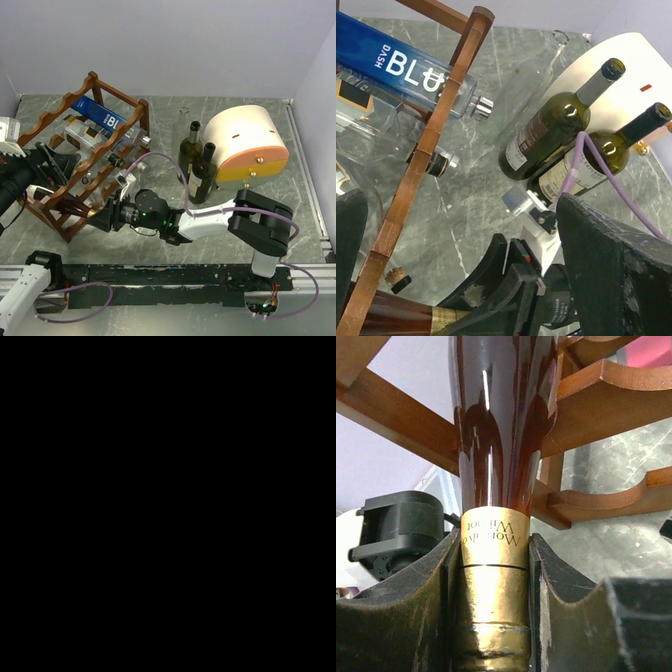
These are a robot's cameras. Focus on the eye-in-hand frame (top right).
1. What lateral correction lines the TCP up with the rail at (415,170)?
left: 4.7 centimetres
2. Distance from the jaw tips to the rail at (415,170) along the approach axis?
9.3 centimetres
